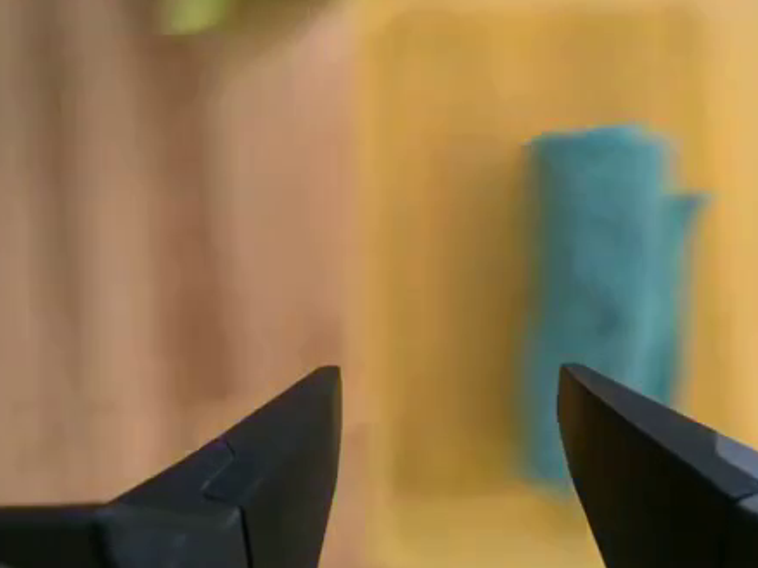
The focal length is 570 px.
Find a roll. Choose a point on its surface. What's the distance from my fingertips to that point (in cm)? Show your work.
Where the fingertips would meet: pixel (451, 390), depth ≈ 10.9 cm
Roll: pixel (599, 291), depth ≈ 23.3 cm
Forward = object depth − fingertip depth = 23.3 − 10.9 = 12.4 cm
Right of the fingertips ≈ 7.4 cm
Down from the fingertips ≈ -2.0 cm
Straight-line distance = √(forward² + right² + down²) = √(12.4² + 7.4² + (-2.0)²) = 14.6 cm
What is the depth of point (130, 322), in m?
0.26
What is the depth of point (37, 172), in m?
0.26
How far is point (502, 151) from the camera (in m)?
0.27
